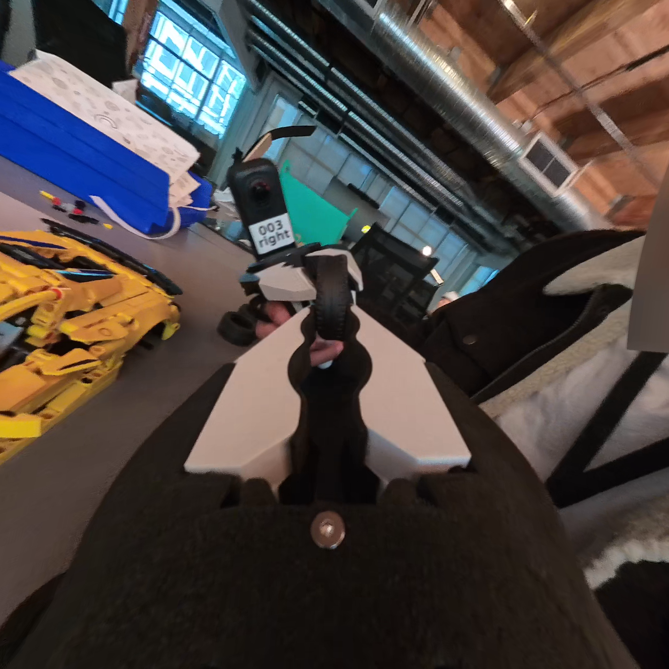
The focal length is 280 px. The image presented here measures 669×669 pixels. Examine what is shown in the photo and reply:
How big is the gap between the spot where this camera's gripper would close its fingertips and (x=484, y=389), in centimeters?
25.5

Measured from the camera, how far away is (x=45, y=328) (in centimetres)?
14.6

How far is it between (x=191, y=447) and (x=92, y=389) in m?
0.155

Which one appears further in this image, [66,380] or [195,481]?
[66,380]

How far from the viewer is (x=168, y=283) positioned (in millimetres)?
238

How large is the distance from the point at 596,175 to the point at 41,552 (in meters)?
5.610

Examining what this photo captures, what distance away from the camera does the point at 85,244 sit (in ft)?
0.746

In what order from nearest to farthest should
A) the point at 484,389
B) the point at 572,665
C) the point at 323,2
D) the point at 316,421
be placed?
the point at 572,665 → the point at 316,421 → the point at 484,389 → the point at 323,2

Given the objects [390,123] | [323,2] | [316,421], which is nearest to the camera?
[316,421]

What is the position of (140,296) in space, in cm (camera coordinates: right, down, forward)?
(-14.7, -2.9, 21.3)

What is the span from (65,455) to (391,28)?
3.942m

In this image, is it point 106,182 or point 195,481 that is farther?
point 106,182

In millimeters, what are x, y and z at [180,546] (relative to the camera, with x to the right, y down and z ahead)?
(-26, 36, 47)

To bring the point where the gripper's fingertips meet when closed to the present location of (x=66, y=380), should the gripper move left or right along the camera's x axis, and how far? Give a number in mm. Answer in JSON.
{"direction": "left", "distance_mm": 141}

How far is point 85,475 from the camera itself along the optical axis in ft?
0.469

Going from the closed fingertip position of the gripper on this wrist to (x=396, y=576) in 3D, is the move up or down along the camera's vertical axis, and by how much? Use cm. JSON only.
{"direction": "down", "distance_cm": 5.3}

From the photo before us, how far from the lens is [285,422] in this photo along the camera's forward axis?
7.4 centimetres

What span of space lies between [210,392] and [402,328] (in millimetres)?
369

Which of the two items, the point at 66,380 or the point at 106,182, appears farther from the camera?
the point at 106,182

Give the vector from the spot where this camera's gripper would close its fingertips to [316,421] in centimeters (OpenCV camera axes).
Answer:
(-1.7, 9.5, 10.8)

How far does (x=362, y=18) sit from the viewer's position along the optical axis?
2.642 meters

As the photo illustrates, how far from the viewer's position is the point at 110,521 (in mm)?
54

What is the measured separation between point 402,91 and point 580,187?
9.600ft

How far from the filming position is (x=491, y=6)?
2745 millimetres

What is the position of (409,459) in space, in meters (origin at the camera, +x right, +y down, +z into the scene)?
(0.017, 0.029, 0.065)

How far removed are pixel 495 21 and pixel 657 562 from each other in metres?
4.517

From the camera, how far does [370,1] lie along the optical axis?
252.8 centimetres
